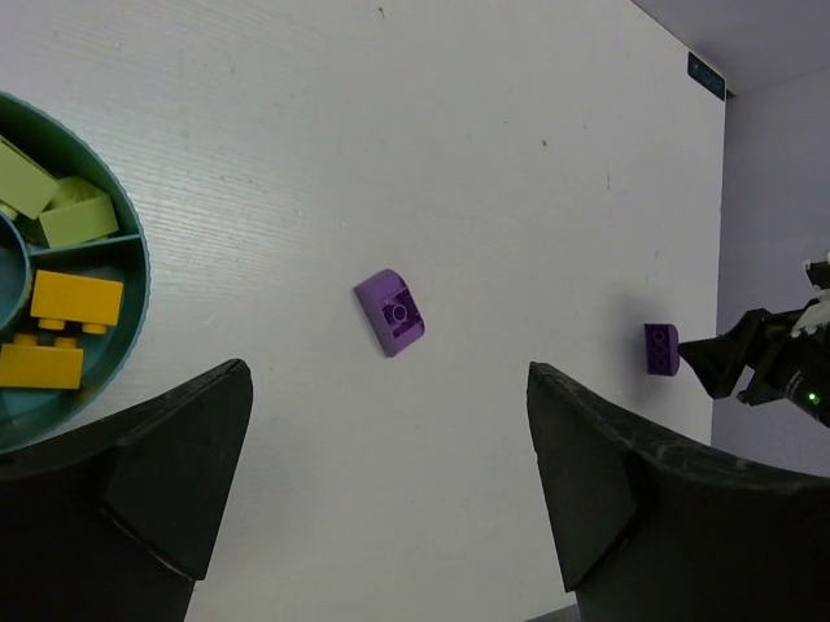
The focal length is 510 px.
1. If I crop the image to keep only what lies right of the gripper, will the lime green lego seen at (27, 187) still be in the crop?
no
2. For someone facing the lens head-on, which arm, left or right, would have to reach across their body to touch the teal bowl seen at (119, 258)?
left
